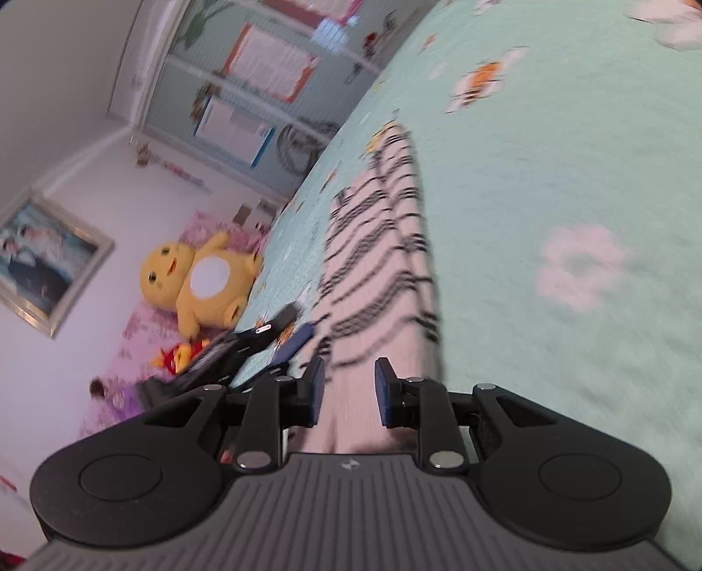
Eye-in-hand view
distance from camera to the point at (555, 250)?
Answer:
166 millimetres
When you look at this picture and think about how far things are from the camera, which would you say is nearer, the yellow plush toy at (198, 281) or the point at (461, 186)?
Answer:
the point at (461, 186)
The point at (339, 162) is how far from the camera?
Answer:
855 millimetres
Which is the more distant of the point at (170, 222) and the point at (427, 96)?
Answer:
the point at (170, 222)
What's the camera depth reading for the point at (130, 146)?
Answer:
2079 millimetres
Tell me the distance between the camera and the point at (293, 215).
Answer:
1107 millimetres
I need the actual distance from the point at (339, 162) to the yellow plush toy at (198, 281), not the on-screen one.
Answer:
917 millimetres
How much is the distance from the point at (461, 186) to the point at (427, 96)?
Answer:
332 millimetres
